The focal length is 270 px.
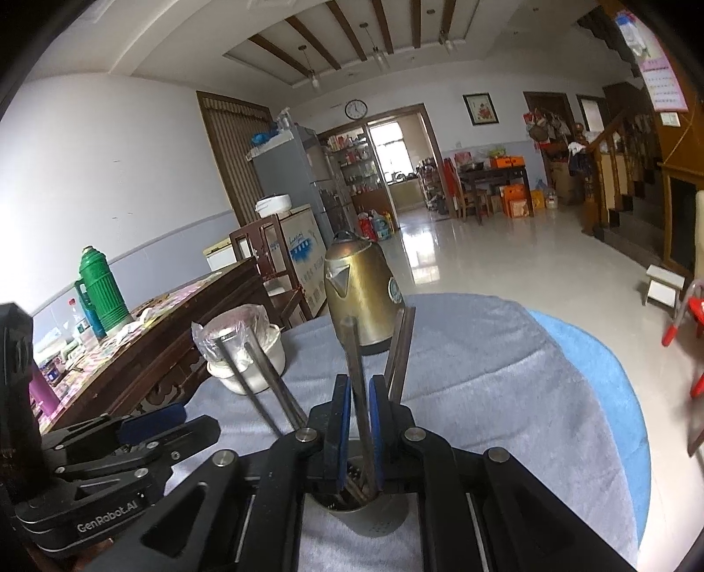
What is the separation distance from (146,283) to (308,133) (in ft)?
8.036

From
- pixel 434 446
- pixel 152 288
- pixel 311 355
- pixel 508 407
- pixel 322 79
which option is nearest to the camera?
pixel 434 446

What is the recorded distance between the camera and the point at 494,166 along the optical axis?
3.060 meters

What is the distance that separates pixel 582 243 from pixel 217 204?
11.408 feet

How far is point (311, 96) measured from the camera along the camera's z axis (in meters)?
3.314

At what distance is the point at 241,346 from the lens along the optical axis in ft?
1.550

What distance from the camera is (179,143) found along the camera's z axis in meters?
1.601

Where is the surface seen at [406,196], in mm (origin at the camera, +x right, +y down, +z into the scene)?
(904, -2044, 4474)

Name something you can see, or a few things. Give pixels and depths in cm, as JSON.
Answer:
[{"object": "holder", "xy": [374, 518], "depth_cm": 18.7}]

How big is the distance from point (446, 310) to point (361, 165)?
4.222 meters

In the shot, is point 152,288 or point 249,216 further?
point 249,216

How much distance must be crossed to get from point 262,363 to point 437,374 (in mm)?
294

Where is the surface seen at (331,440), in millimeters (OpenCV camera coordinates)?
(-7, 40, 77)

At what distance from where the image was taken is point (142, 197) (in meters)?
1.312

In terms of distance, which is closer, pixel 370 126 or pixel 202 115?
pixel 202 115

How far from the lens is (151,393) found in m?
0.483

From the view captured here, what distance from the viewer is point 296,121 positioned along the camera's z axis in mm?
3734

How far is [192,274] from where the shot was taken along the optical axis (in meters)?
1.756
